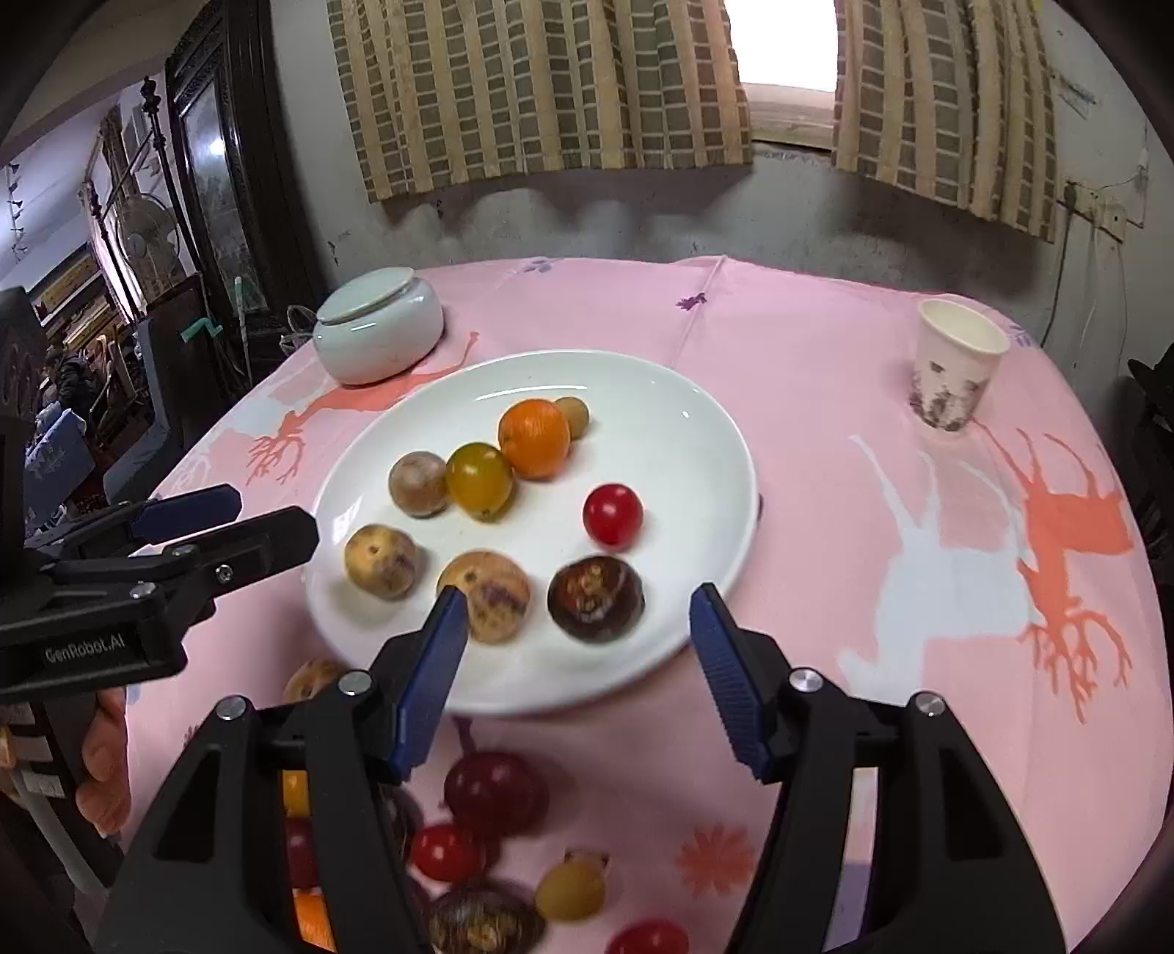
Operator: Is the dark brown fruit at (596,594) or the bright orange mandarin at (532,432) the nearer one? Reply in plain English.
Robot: Between the bright orange mandarin at (532,432) and the dark brown fruit at (596,594), the nearer to the camera turns out to be the dark brown fruit.
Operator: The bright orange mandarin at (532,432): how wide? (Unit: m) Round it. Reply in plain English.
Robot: In reality, the bright orange mandarin at (532,432) is 0.04 m wide.
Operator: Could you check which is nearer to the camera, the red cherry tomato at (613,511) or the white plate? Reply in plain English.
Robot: Looking at the red cherry tomato at (613,511) and the white plate, what sits nearer the lens is the red cherry tomato.
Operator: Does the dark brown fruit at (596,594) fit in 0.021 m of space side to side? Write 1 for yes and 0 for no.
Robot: 0
